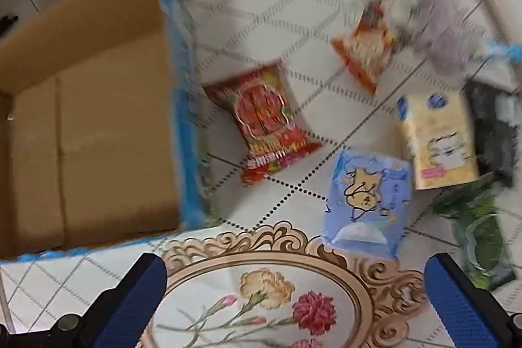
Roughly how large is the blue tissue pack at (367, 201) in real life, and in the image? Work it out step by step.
Real size ≈ 9.0 cm
Endpoints: (358, 253), (377, 154)
Size in the image = √((377 - 358)² + (253 - 154)²) = 101 px
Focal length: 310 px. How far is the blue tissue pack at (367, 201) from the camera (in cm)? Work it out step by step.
Distance from the camera = focal length × real size / size in the image = 310 × 9.0 / 101 = 27.6 cm
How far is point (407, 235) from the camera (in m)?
0.291
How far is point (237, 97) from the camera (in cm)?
28.6
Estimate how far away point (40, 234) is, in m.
0.282
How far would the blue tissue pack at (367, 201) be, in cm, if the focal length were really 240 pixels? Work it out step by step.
Distance from the camera = focal length × real size / size in the image = 240 × 9.0 / 101 = 21.4 cm
